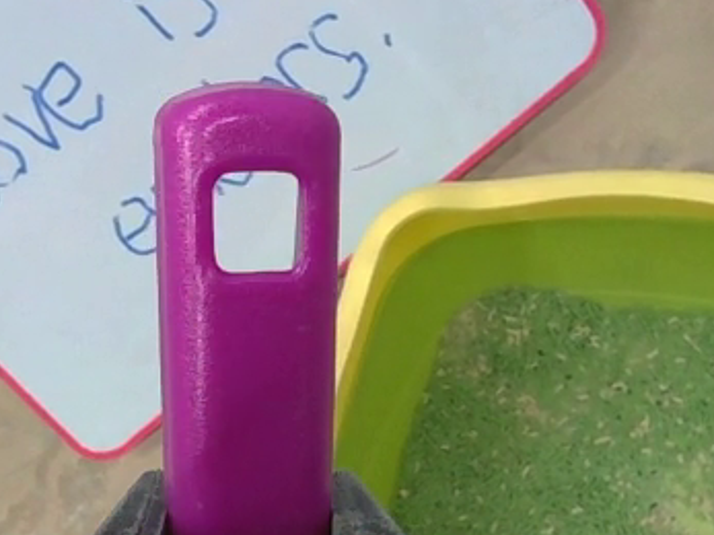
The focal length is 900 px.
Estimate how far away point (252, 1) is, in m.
0.502
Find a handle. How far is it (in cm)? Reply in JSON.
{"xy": [245, 338], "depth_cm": 10.6}
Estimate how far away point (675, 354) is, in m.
0.475
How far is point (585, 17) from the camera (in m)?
0.521
